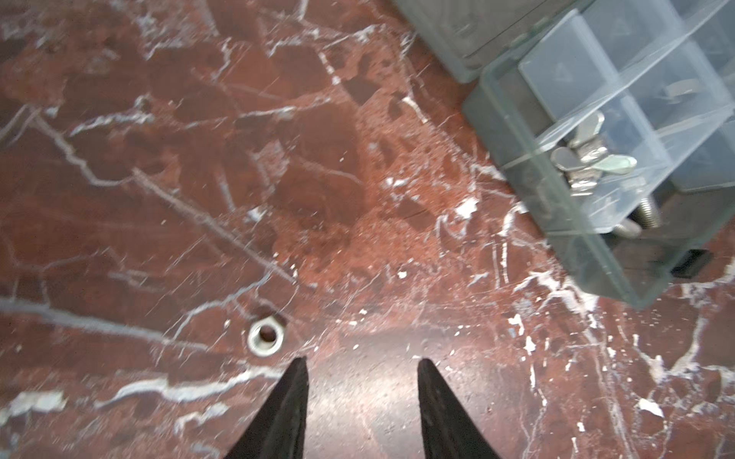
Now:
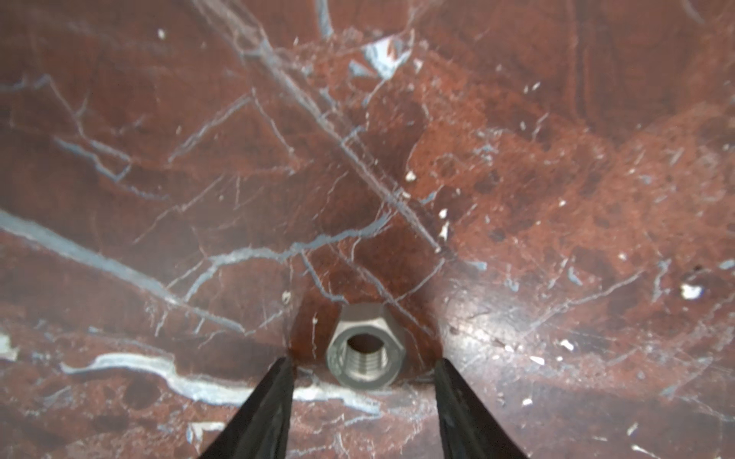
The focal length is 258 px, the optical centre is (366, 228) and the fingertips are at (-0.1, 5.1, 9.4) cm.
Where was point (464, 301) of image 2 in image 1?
[311, 303]
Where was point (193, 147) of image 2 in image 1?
[177, 263]
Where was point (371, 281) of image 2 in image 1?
[267, 304]
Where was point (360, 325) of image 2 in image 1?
[261, 322]
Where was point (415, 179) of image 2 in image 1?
[278, 255]
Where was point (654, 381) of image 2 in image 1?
[407, 319]
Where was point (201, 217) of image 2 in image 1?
[182, 294]
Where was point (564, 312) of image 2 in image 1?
[356, 296]
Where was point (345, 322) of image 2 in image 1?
[254, 327]
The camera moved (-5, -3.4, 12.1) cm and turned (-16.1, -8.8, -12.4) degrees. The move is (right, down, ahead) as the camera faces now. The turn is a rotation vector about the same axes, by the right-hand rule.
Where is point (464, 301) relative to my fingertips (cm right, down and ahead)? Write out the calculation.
Match in image 1: (311, 303)
Lens distortion: small
Without the rotation = (311, 303) rotated by (16.1, 8.8, 12.4) degrees = (346, 220)
Shift in x = 346 - 464 = -118 px
Pixels from centre = 346 - 366 = -20 px
Depth = (focal length · move right - pixels from centre · move ahead) / shift = (258 · (-5) - (-20) · 12.1) / (-118) = (-1290 - (-242)) / (-118) = -1048 / (-118) = 8.9 cm
Right of the camera = (x - centre x) · depth / focal length = (464 - 366) · 8.9 / 258 = 3.4 cm
Down from the camera = (y - centre y) · depth / focal length = (301 - 228) · 8.9 / 258 = 2.5 cm
From the fingertips = (right, down, depth) - fingertips = (3.4, 2.5, 8.9) - (-0.1, 5.1, 9.4) = (3.5, -2.6, -0.5) cm
Would the fingertips close on that exact spot? no
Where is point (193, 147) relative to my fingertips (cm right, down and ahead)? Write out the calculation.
Match in image 1: (177, 263)
Lens distortion: small
Without the rotation = (177, 263) rotated by (16.1, 8.8, 12.4) degrees = (233, 156)
Shift in x = 233 - 193 = 40 px
Pixels from centre = 233 - 366 = -133 px
Depth = (focal length · move right - pixels from centre · move ahead) / shift = (258 · (-5) - (-133) · 12.1) / 40 = (-1290 - (-1609.3)) / 40 = 319.3 / 40 = 8.0 cm
Right of the camera = (x - centre x) · depth / focal length = (193 - 366) · 8.0 / 258 = -5.4 cm
Down from the camera = (y - centre y) · depth / focal length = (147 - 228) · 8.0 / 258 = -2.5 cm
From the fingertips = (right, down, depth) - fingertips = (-5.4, -2.5, 8.0) - (-0.1, 5.1, 9.4) = (-5.3, -7.6, -1.4) cm
Would the fingertips close on that exact spot? no
